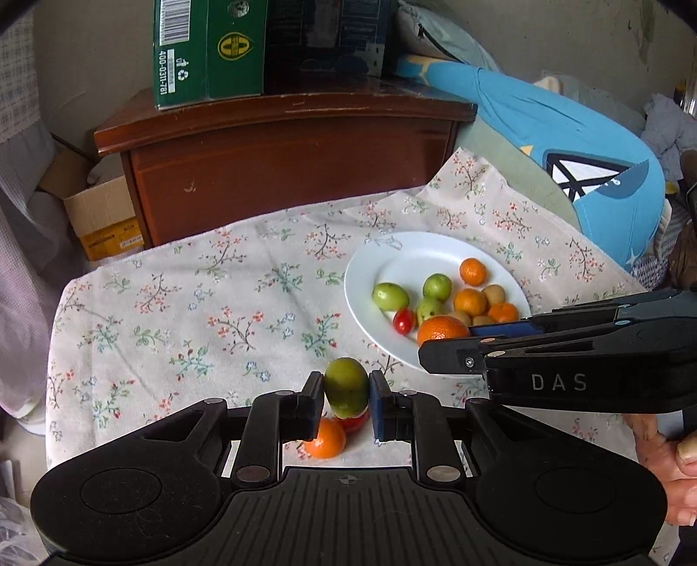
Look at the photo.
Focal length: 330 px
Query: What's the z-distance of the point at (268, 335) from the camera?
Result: 11.2 inches
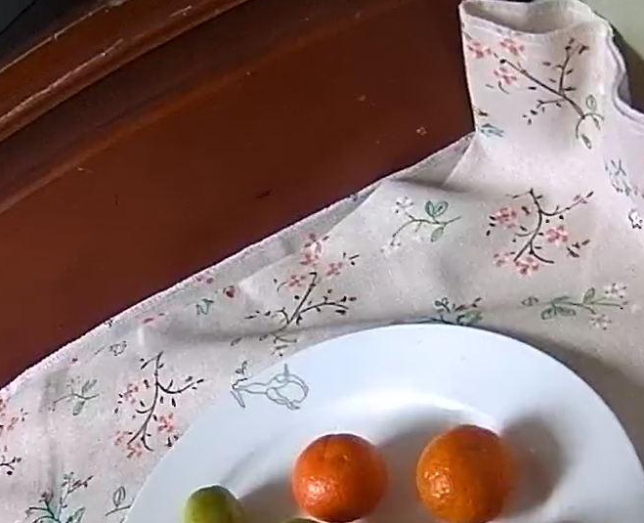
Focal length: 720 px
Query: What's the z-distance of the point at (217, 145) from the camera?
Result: 14.2 inches
